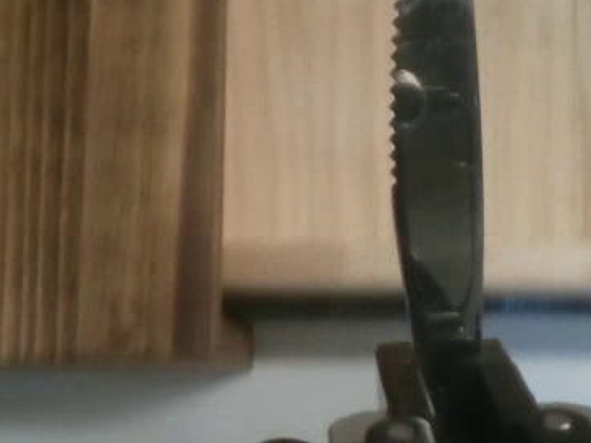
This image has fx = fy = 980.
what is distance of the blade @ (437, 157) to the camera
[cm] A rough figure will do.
17 centimetres.
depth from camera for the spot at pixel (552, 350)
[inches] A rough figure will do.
19 inches.
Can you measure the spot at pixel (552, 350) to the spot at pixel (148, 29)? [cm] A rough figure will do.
25 centimetres.
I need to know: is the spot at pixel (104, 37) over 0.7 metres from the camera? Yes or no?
No.
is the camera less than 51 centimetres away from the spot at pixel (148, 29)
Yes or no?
Yes.
